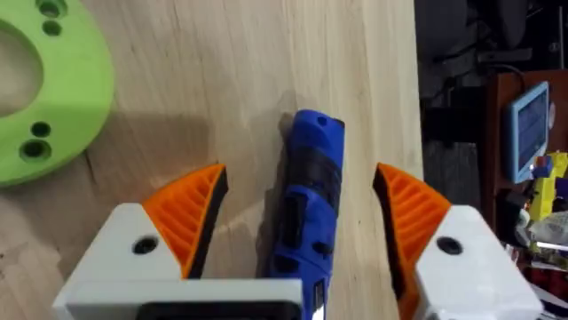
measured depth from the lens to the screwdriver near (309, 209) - 21.1 centimeters.
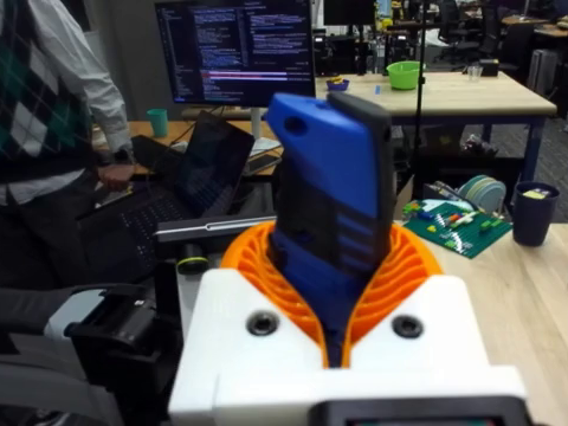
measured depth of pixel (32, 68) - 115.0 centimeters.
